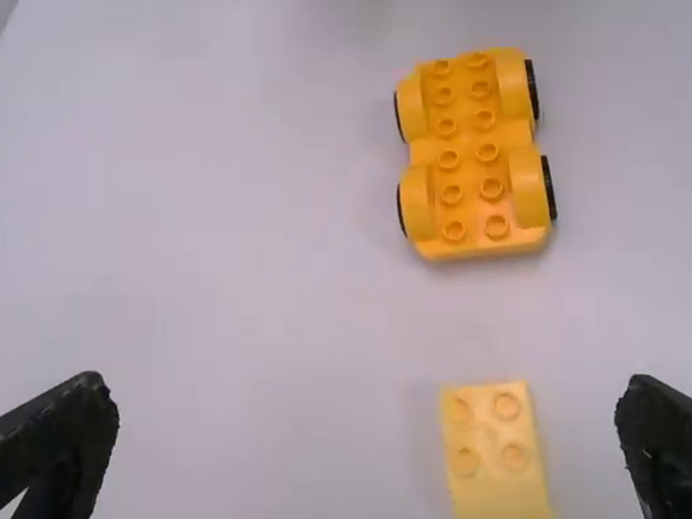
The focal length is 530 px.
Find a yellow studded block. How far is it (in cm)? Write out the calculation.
Location: (497, 483)
Edges: (446, 462), (539, 453)
Size in pixels = √((539 − 446)² + (462 − 453)²) = 93 px
Actual size ≈ 3.1 cm
Distance = focal length × actual size ÷ size in pixels = 530 × 3.1 ÷ 93 = 17.7 cm
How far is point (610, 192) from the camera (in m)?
0.21
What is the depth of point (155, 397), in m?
0.25
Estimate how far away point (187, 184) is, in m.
0.30
